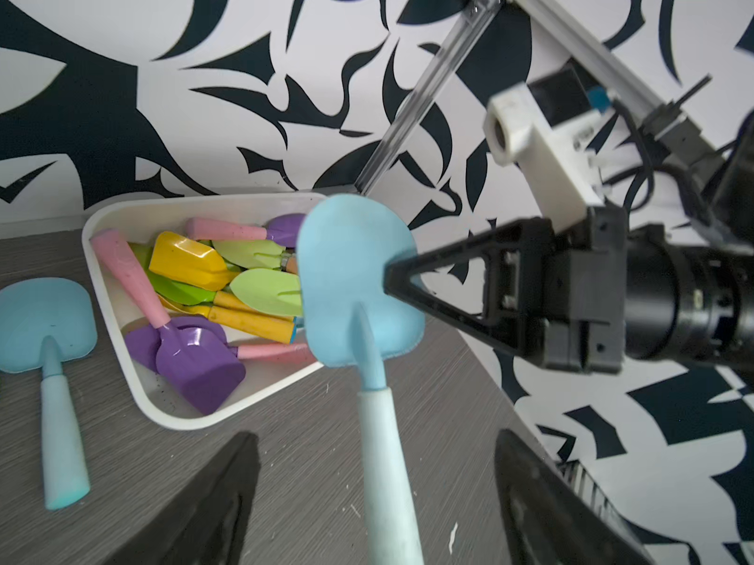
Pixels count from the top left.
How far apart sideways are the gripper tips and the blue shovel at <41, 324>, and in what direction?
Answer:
left by 314 mm
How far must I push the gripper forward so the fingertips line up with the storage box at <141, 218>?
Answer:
approx. 287 mm
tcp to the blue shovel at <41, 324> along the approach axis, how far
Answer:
approx. 186 mm
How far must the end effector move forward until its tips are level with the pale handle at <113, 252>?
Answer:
approx. 214 mm
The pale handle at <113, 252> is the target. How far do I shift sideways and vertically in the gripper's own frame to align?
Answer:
left by 243 mm / down by 32 mm
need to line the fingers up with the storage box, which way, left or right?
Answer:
left
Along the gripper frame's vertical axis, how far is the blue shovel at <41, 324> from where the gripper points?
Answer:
down by 91 mm
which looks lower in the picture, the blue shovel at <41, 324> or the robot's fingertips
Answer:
the robot's fingertips
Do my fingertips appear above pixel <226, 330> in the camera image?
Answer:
no
